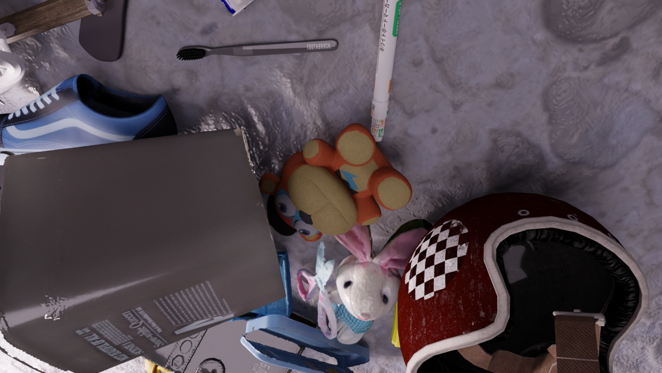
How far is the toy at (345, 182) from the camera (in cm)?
51.0
